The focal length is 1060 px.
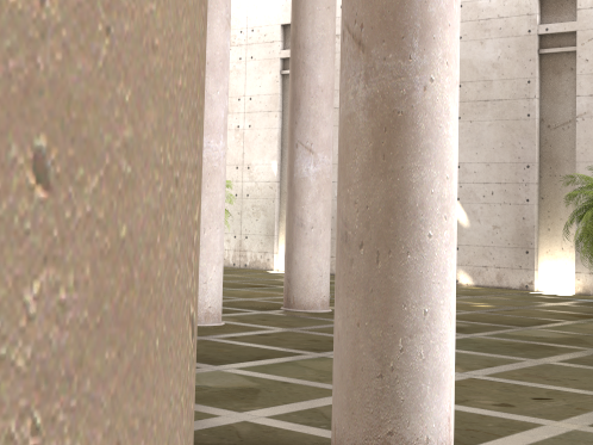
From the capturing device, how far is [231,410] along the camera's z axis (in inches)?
348

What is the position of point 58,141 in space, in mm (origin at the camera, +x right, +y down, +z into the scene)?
(-201, -68, 880)

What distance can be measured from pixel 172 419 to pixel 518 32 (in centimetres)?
2716

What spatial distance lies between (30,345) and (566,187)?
26.6 metres

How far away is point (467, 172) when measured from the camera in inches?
1100

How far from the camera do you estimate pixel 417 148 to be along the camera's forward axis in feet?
22.7

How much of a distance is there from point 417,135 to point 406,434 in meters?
1.89

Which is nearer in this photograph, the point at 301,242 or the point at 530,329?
the point at 530,329

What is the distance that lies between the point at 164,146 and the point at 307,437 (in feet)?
23.4

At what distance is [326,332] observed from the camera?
15253 mm

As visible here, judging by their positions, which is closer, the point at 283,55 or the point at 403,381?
the point at 403,381

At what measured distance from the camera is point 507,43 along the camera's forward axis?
2730cm

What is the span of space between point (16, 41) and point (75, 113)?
0.08 m

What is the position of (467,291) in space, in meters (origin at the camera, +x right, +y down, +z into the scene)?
(3.98, 1.59, 25.69)

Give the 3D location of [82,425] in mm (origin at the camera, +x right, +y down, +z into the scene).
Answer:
(-185, 175, 913)

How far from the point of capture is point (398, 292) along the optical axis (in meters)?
6.91

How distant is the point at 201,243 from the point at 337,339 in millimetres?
8333

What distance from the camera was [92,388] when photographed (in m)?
0.92

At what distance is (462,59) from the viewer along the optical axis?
92.0 ft

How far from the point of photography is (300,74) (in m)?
18.4

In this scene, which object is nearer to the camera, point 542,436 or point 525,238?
point 542,436

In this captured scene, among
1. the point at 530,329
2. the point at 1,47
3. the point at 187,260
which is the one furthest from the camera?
the point at 530,329

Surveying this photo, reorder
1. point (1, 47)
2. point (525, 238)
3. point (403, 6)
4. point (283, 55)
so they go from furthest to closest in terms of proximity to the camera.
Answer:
point (283, 55)
point (525, 238)
point (403, 6)
point (1, 47)
